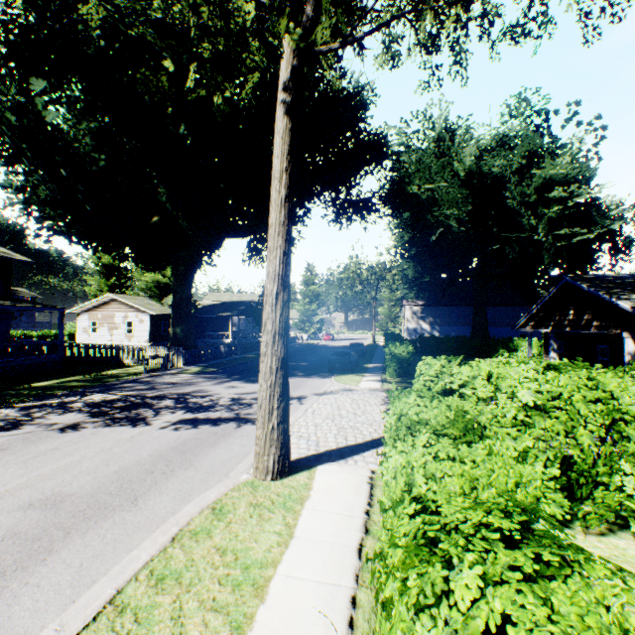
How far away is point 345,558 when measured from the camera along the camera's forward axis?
195 inches

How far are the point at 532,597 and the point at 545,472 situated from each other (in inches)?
221

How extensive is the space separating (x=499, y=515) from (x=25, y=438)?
42.5 ft

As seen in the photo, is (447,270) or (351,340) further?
(351,340)

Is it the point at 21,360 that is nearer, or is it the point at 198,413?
the point at 198,413

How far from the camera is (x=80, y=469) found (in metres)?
7.88

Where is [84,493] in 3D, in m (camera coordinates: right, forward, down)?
(-5.00, 6.82, 3.78)

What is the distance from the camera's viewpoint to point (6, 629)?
3.84 metres

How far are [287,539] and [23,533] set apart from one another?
15.2 ft

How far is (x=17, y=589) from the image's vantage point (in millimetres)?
4398

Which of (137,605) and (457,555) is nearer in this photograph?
(457,555)

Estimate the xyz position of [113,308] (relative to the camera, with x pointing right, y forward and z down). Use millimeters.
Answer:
(-24082, 37500, -1113)

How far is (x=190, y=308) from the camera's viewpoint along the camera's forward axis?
91.4 feet

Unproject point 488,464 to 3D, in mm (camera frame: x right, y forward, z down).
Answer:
(1879, 3486, 1618)

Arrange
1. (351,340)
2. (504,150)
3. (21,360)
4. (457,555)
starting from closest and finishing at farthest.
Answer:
(457,555)
(21,360)
(504,150)
(351,340)

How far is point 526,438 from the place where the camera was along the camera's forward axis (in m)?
6.15

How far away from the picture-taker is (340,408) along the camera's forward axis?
44.9 feet

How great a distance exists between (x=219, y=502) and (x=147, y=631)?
2.67 m

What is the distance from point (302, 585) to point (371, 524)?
182 cm

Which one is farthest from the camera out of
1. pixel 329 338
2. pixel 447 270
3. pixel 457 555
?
pixel 329 338

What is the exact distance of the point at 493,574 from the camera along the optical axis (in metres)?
2.25

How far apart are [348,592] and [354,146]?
31.2m

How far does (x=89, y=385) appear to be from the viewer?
1786 cm
